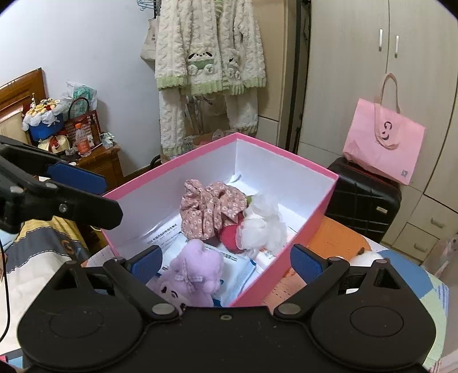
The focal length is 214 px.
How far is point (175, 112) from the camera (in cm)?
89.9
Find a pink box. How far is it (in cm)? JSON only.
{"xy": [286, 155], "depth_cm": 33.8}
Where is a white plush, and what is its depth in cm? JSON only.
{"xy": [366, 257], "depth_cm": 22.3}
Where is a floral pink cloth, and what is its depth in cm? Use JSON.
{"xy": [212, 209], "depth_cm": 28.7}
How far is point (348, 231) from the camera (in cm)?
34.8
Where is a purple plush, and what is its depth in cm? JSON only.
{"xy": [197, 270], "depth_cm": 21.2}
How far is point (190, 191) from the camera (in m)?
0.310
